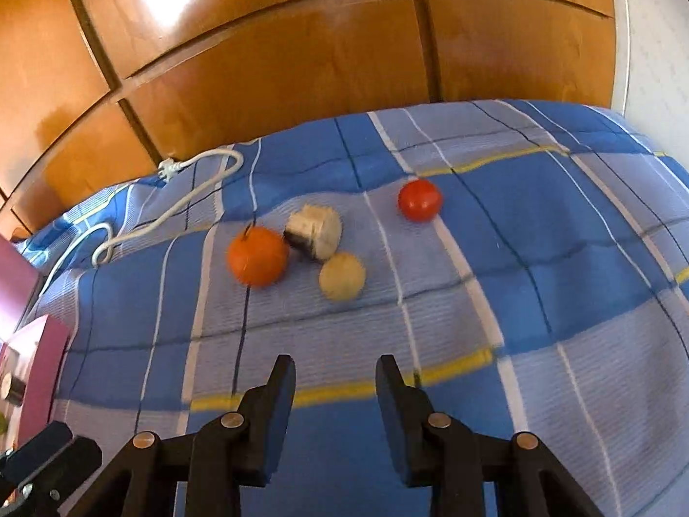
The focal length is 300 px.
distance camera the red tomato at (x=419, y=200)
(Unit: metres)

~0.179 m.

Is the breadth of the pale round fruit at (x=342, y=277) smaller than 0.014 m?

Nope.

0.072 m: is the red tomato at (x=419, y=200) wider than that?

Nope.

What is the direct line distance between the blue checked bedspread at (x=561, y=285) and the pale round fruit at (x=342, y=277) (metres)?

~0.125 m.

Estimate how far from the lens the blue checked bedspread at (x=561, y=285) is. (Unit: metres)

~0.133 m.

